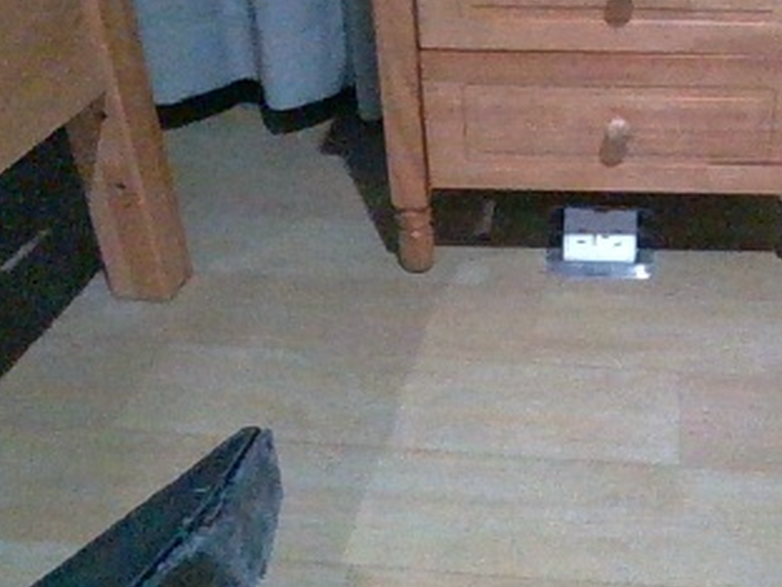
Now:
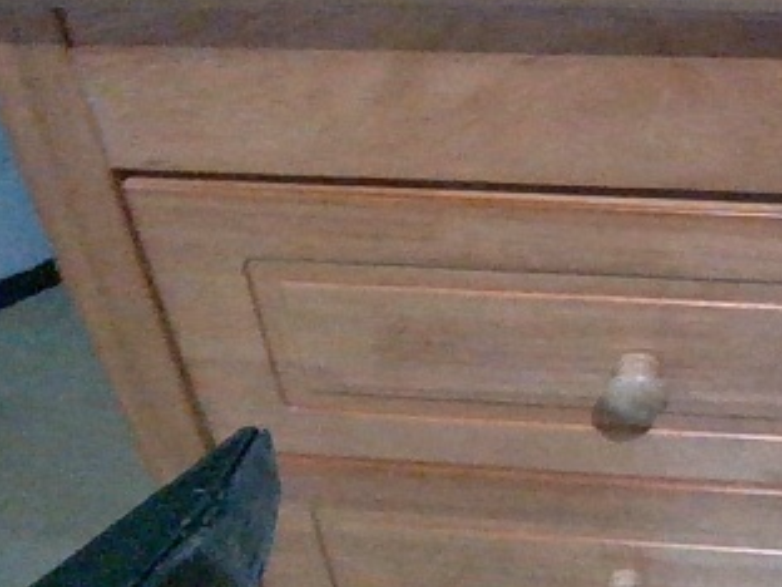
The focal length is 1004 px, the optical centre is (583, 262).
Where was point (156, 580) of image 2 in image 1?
on the gripper
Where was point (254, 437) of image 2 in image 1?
on the gripper
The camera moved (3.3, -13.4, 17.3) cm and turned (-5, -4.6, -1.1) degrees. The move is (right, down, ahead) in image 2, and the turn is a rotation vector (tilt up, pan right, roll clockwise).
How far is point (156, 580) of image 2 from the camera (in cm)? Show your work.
In image 1: it moves with the camera, so can't triangulate
Estimated depth ≈ 7.7 cm
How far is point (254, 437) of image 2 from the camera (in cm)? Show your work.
In image 1: it moves with the camera, so can't triangulate
Estimated depth ≈ 9.7 cm
